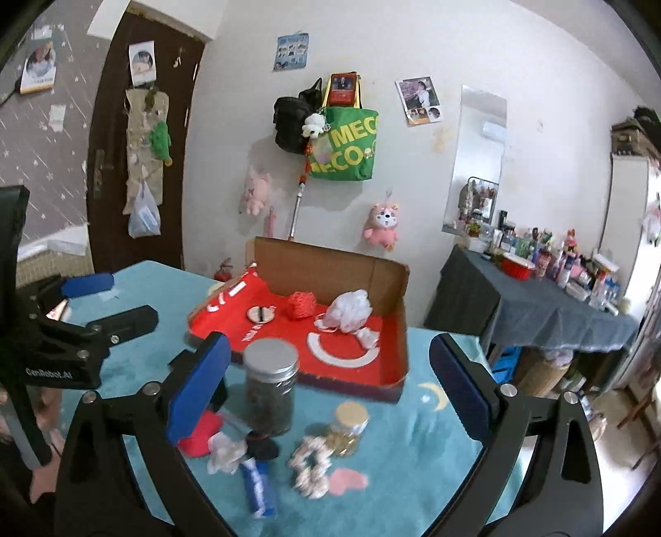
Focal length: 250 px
From the viewpoint of this photo, the surface at (143, 381) is 28.5cm away.
The z-distance from the camera to the surface at (433, 184) is 125.6cm.
The surface at (286, 439) has a depth from the camera of 26.6cm.
The picture puts the surface at (500, 123) at a depth of 103.8cm.
Of the surface at (311, 231) and the surface at (482, 297), the one in front from the camera's view is the surface at (482, 297).
